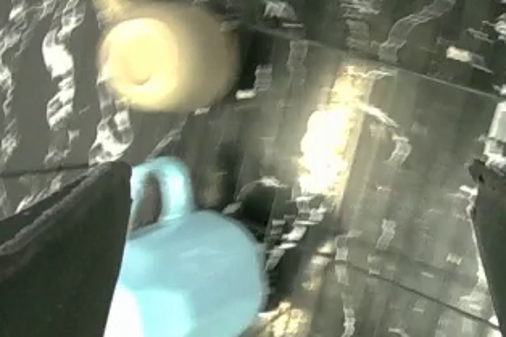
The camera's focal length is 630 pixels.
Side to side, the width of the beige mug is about 3.5 inches.
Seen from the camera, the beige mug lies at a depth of 13.3 inches.
